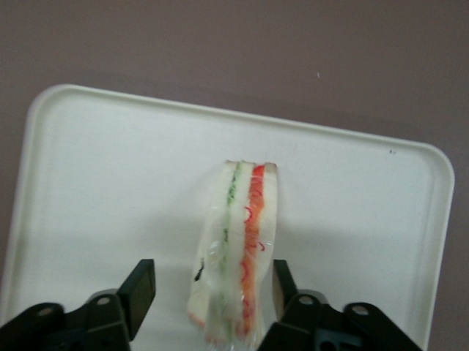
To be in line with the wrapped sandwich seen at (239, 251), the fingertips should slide 14mm right.
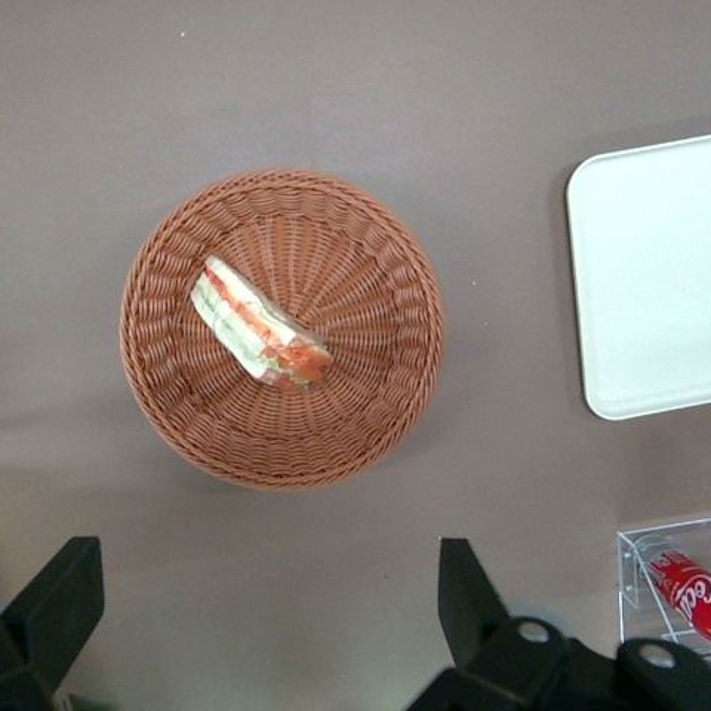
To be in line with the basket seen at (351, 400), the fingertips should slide 48mm right.
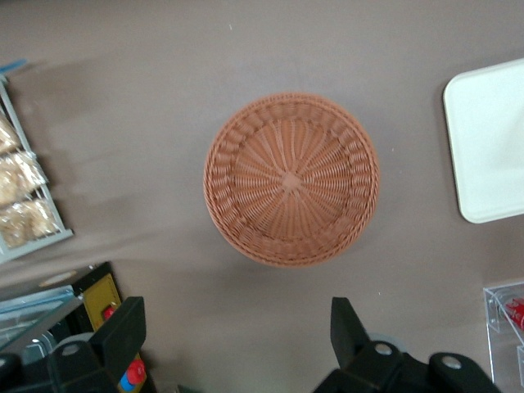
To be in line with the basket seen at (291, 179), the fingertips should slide 62mm right.
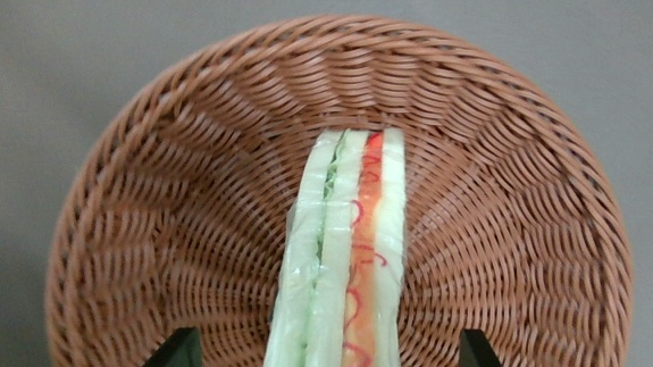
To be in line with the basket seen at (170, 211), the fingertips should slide 97mm left.
